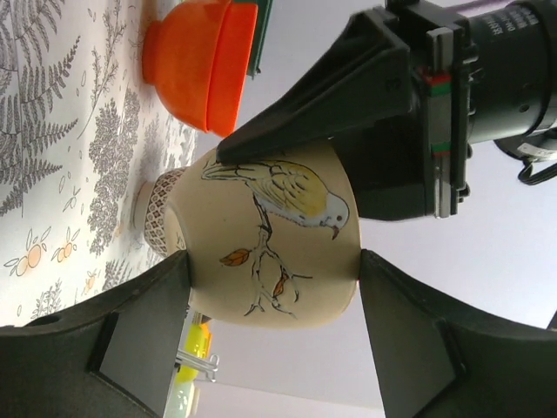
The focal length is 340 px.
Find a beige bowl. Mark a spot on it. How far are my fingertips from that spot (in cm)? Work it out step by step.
Where the fingertips would meet: at (275, 256), depth ≈ 14.9 cm
Beige bowl: at (267, 228), depth ≈ 13.3 cm
Ahead = object depth − fingertip depth = 13.3 − 14.9 = -1.6 cm
Right of the fingertips ≈ -0.3 cm
Down from the fingertips ≈ -1.3 cm
Distance = √(ahead² + right² + down²) = √((-1.6)² + (-0.3)² + (-1.3)²) = 2.1 cm
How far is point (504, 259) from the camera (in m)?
0.792
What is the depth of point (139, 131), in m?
0.303
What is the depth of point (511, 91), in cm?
13.9
